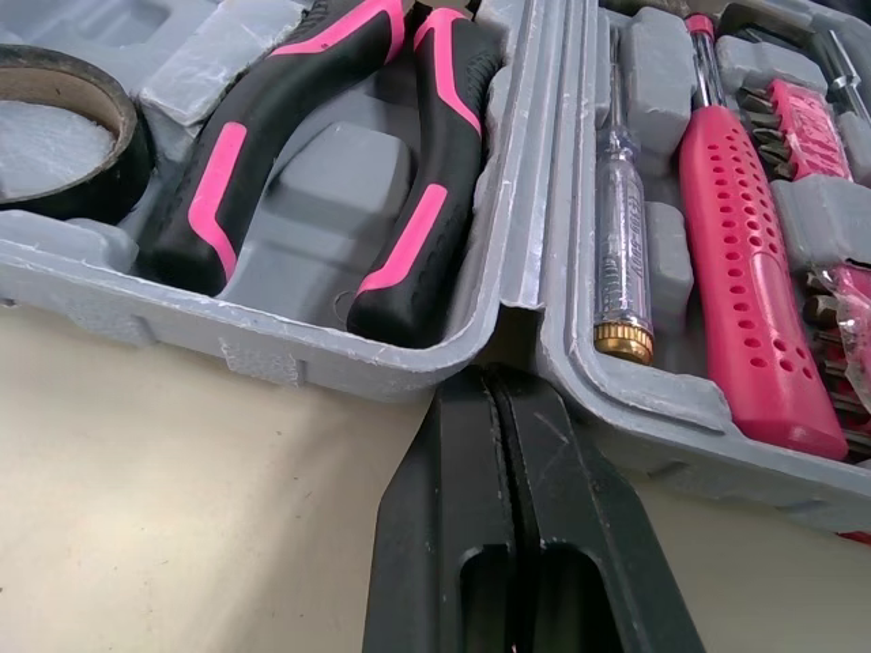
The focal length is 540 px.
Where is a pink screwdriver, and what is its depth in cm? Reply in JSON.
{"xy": [756, 272], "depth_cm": 10.7}
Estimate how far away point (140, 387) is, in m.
0.087
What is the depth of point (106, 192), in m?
0.091
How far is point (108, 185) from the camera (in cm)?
9.0
